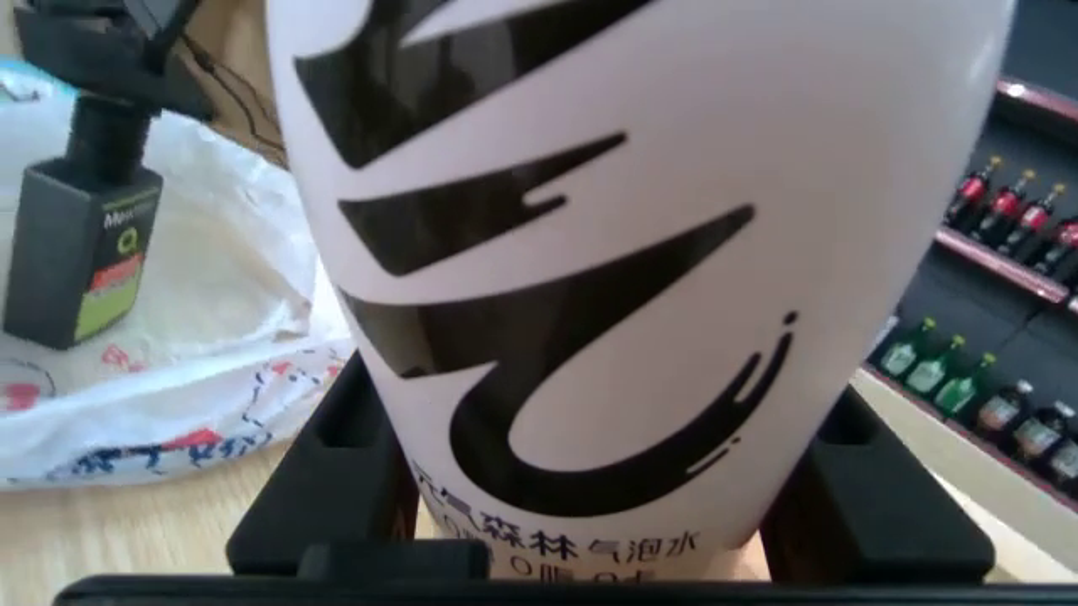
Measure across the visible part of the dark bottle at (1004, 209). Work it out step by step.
True size ≈ 25.6 cm
Opposite edges: (983, 241), (1032, 170)
Size in pixels = √((1032 − 983)² + (241 − 170)²) = 86 px
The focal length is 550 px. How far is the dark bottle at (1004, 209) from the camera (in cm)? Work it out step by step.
Depth = focal length × true size / size in pixels = 550 × 25.6 / 86 = 163.7 cm
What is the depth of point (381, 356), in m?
0.065
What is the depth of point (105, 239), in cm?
29.5
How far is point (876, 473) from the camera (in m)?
0.075
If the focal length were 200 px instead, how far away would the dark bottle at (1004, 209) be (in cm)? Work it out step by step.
Depth = focal length × true size / size in pixels = 200 × 25.6 / 86 = 59.5 cm
